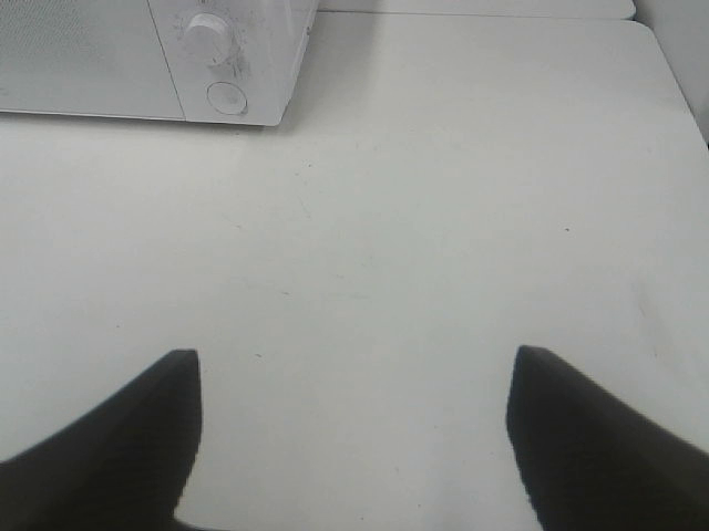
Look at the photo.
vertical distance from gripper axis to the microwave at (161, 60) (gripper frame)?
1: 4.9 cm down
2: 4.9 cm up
2: 4.9 cm up
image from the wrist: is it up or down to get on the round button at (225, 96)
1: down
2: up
2: up
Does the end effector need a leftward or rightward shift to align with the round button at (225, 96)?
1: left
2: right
1: left
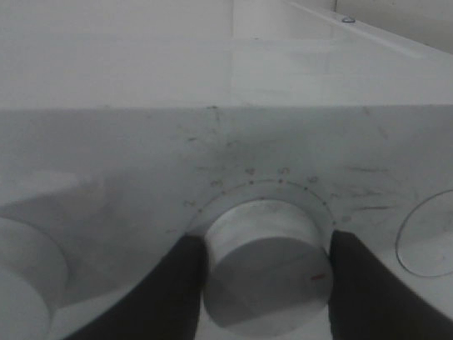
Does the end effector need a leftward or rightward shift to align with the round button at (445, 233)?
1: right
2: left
1: right
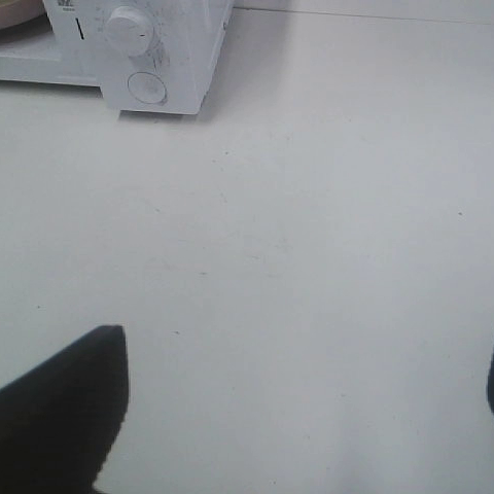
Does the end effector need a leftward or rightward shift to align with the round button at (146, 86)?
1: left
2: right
1: left
